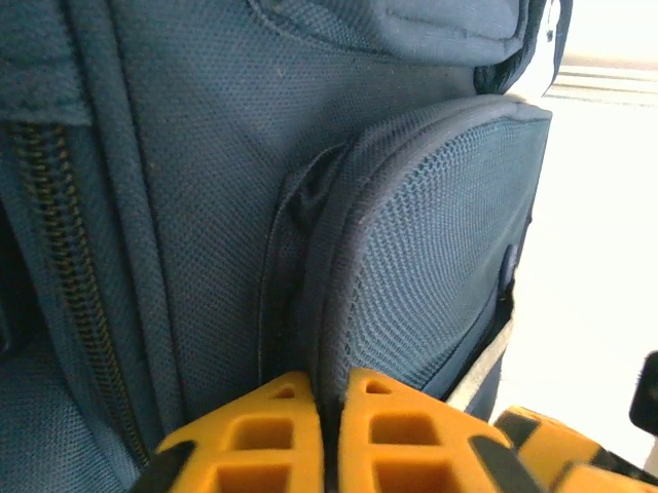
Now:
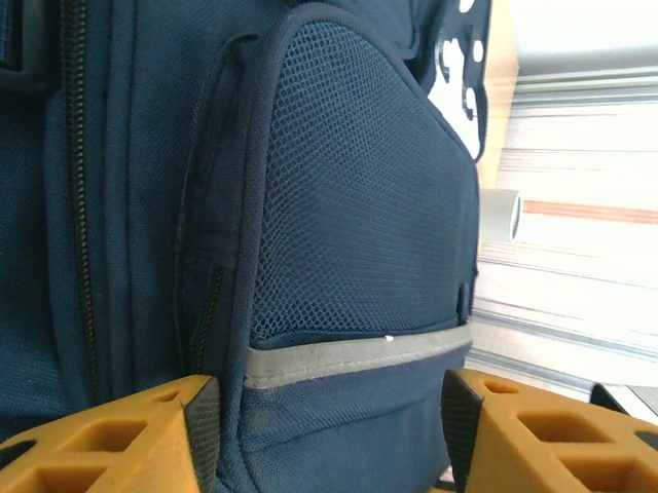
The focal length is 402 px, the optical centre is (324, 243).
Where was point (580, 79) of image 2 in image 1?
[592, 77]
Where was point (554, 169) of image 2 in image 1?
[551, 169]
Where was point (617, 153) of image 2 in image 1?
[618, 161]
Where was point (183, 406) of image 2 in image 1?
on the gripper
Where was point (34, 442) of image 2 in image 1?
on the gripper
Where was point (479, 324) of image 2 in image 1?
hidden
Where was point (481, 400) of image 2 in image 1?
on the gripper
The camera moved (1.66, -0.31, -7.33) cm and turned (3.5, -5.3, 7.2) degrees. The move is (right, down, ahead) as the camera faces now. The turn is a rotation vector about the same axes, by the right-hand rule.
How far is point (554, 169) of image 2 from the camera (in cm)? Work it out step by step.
Same point in image 1: (551, 169)
Lens distortion: small
Without the rotation = (551, 169) rotated by (-3.5, 5.3, -7.2) degrees = (589, 159)
Parallax in x = 589 − 554 = 35 px
Pixels from centre = 589 − 324 = 265 px
Depth = (focal length × move right − pixels from centre × move ahead) ÷ parallax = (402 × 1.66 − 265 × (-7.33)) ÷ 35 = (667.32 − (-1942.45)) ÷ 35 = 2609.77 ÷ 35 = 74.6 cm
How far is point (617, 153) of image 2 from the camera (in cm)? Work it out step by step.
Same point in image 1: (618, 161)
Lens distortion: small
Without the rotation = (618, 161) rotated by (-3.5, 5.3, -7.2) degrees = (662, 140)
Parallax in x = 662 − 617 = 45 px
Pixels from centre = 662 − 324 = 338 px
Depth = (focal length × move right − pixels from centre × move ahead) ÷ parallax = (402 × 1.66 − 338 × (-7.33)) ÷ 45 = (667.32 − (-2477.54)) ÷ 45 = 3144.86 ÷ 45 = 69.9 cm
